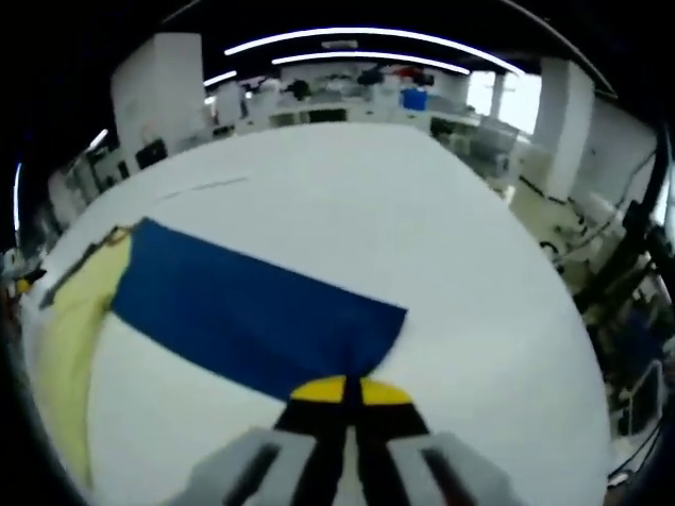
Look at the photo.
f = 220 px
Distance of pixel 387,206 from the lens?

Around 26.0 centimeters.

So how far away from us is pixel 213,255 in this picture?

Estimated at 20.3 centimeters.

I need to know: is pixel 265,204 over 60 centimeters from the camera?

No

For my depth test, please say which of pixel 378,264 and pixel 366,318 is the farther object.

Pixel 378,264, it's more distant.

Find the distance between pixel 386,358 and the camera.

It's about 12.3 centimeters away.

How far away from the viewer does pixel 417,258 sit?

That's 19.0 centimeters.

